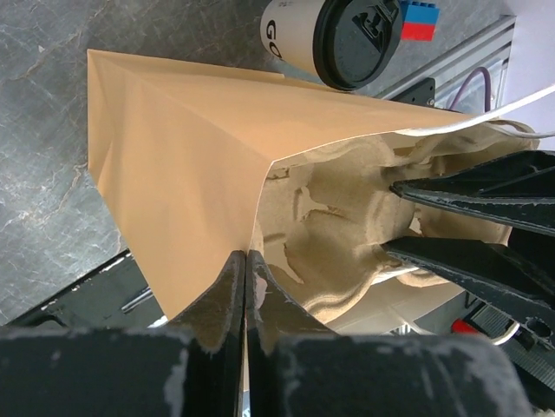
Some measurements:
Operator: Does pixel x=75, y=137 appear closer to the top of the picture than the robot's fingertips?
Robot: Yes.
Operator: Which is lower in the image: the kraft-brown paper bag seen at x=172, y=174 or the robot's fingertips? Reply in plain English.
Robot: The robot's fingertips are lower in the image.
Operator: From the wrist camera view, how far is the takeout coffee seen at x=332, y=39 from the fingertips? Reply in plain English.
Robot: Distance from the fingertips to the takeout coffee seen at x=332, y=39: 23 cm.
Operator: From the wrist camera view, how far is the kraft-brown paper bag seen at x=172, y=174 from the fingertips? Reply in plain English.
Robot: Distance from the fingertips to the kraft-brown paper bag seen at x=172, y=174: 6 cm.
